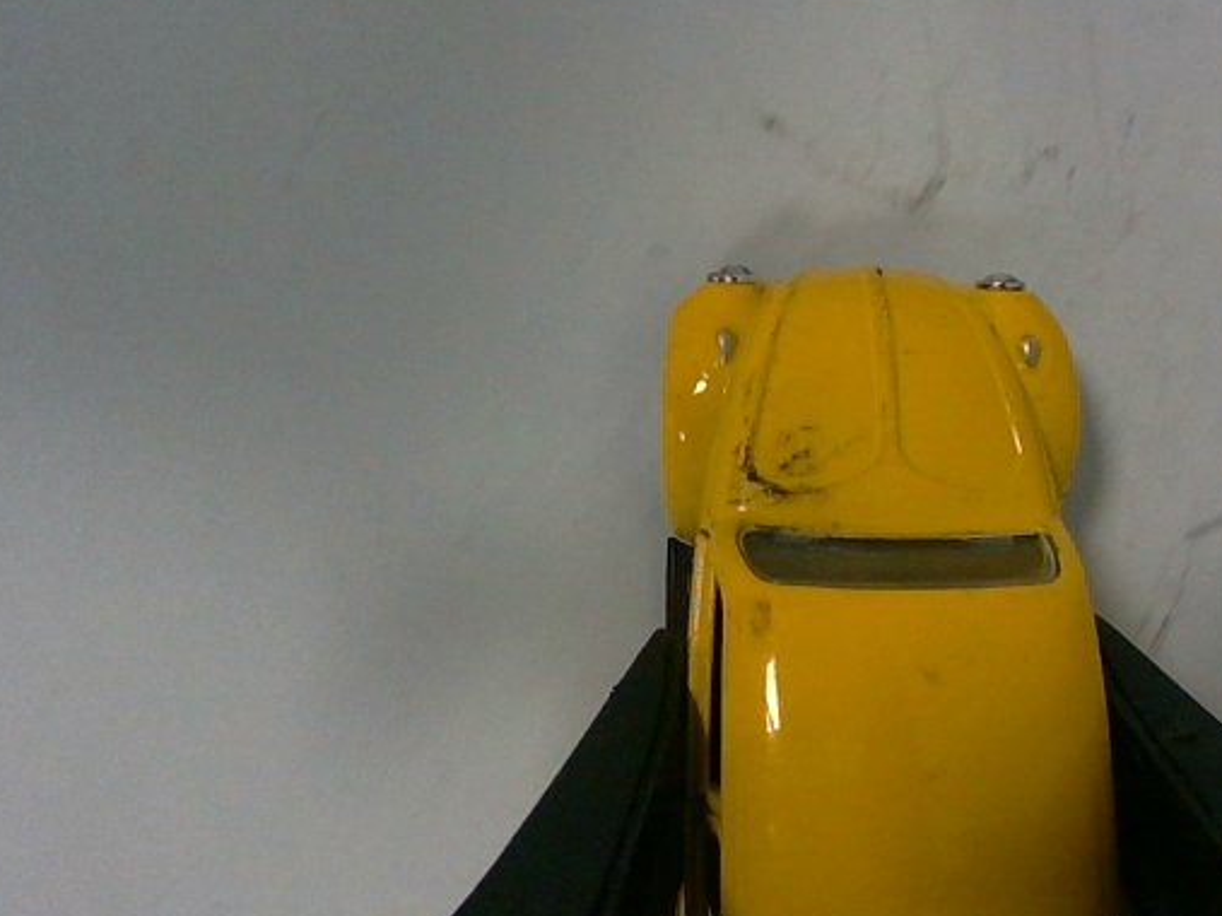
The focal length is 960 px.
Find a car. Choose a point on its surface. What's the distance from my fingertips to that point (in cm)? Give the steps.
Where the fingertips would meet: at (830, 658), depth ≈ 10.0 cm
Car: at (902, 806), depth ≈ 7.9 cm
Ahead = object depth − fingertip depth = 7.9 − 10.0 = -2.1 cm
Right of the fingertips ≈ 0.4 cm
Down from the fingertips ≈ 0.7 cm
Distance = √(ahead² + right² + down²) = √((-2.1)² + 0.4² + 0.7²) = 2.2 cm
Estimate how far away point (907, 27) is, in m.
0.146
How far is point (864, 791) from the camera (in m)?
0.079
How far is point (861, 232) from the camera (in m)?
0.137
